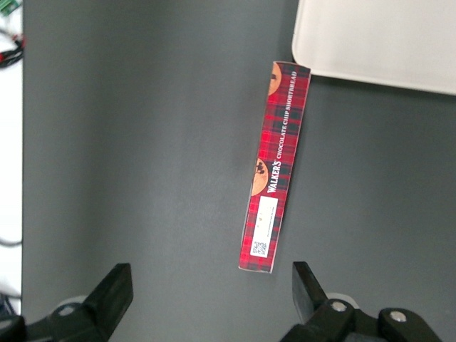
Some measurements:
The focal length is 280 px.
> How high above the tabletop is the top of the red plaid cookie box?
Its top is 8.2 centimeters up.
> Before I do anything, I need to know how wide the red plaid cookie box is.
Just about 4.0 centimeters.
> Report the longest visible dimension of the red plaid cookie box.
23.8 centimeters end to end.
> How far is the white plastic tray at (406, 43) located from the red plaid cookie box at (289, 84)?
I get 18.4 centimeters.
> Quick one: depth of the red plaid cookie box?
Roughly 29.3 centimeters from the viewpoint.
